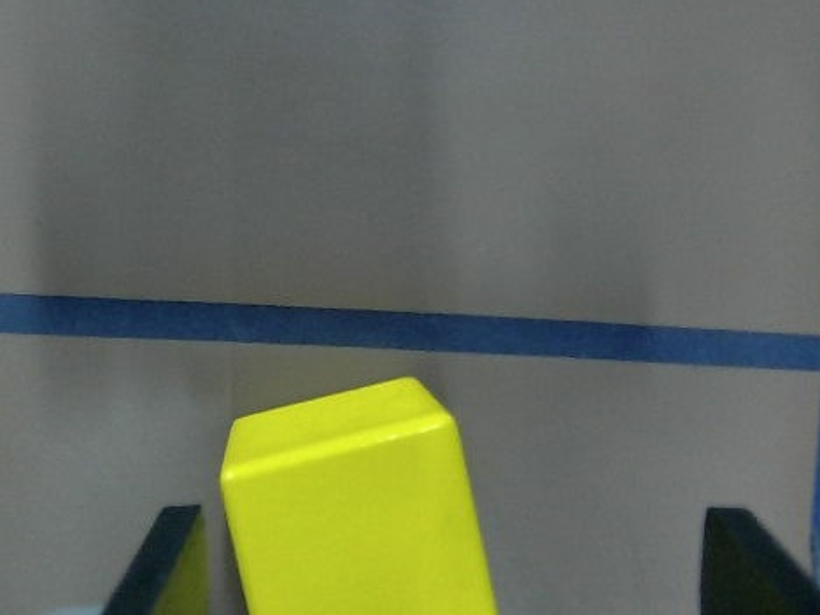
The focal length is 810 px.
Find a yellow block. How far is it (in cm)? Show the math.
Position in the image: (356, 528)
Endpoints: (237, 561), (476, 505)
Size in pixels = √((476 - 237)² + (561 - 505)²) = 245 px
Physical size ≈ 4.9 cm
Depth = focal length × physical size / size in pixels = 810 × 4.9 / 245 = 16.2 cm
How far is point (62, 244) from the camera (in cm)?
20.1
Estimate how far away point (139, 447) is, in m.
0.20
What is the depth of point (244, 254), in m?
0.21
